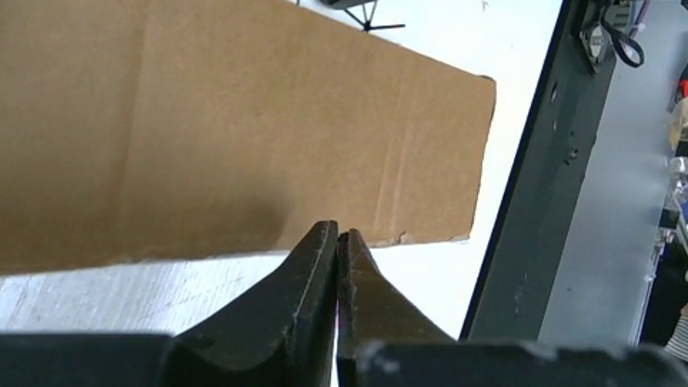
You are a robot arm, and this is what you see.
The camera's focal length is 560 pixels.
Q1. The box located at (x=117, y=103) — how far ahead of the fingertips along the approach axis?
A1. 0.7 cm

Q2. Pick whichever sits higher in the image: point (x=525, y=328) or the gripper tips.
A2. the gripper tips

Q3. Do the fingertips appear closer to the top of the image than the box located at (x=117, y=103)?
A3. no

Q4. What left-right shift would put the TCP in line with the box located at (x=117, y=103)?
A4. left 4.7 cm

